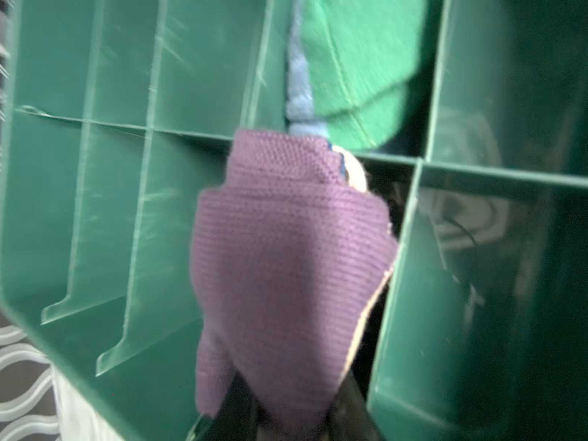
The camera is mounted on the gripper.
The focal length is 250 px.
- am i right that point (196, 30) is further from camera than point (77, 97)
- No
- Give me the direct distance from point (346, 29) to point (172, 123). (Unit: inches)
- Approximately 3.0 inches
- Give the depth of point (172, 123) relative to the camera. (Unit: inches)
- Approximately 4.1 inches
- I'm trying to figure out if point (346, 29) or point (21, 118) is closer to the camera. Which?
- Point (346, 29)
- From point (21, 118), how far is point (117, 169)? (Unit: inches)
- Approximately 2.1 inches
